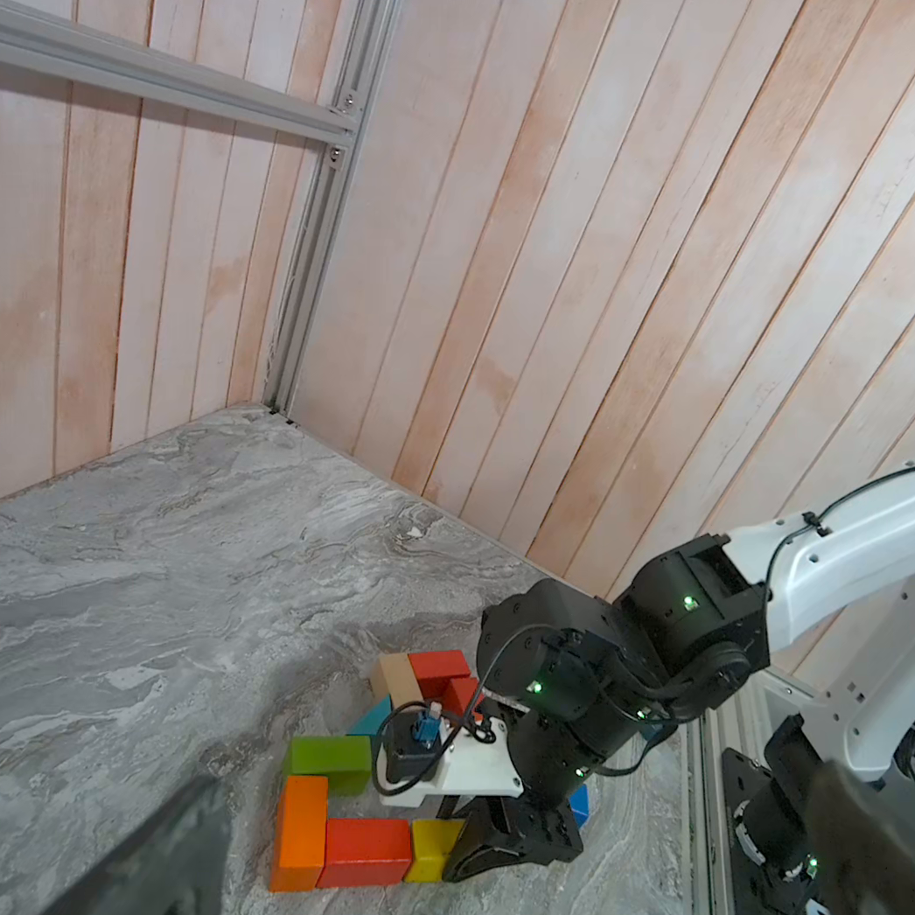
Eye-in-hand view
gripper move toward the yellow block located at (430, 833): Left 6.3 cm, down 33.6 cm, forward 20.5 cm.
the green brick located at (319, 757) left/right from fingers: Left 14.7 cm.
forward TCP travel left to the green brick located at (319, 757): 23.5 cm.
